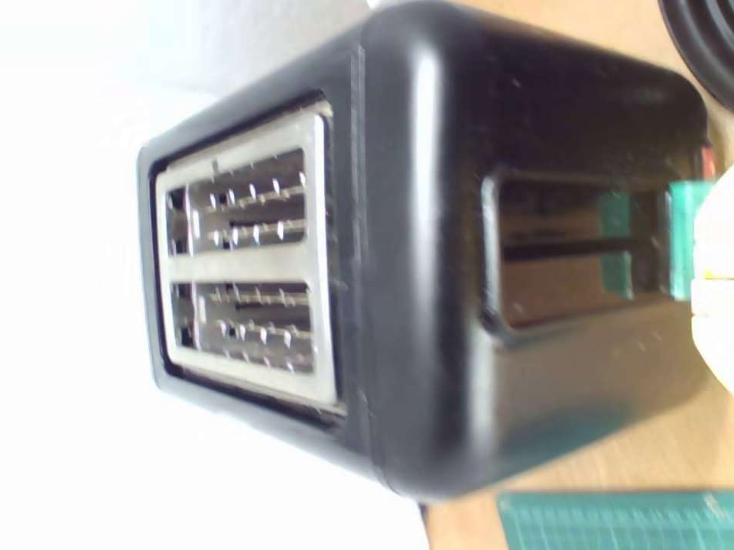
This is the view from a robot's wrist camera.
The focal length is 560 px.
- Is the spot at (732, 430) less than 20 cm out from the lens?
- No.
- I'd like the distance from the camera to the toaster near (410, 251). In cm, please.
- 21.3 cm.
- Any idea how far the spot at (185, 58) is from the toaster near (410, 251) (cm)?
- 48.8 cm.
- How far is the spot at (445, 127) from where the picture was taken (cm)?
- 20.8 cm.
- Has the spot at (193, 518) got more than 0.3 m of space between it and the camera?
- Yes.
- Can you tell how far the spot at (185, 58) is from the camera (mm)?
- 601 mm.
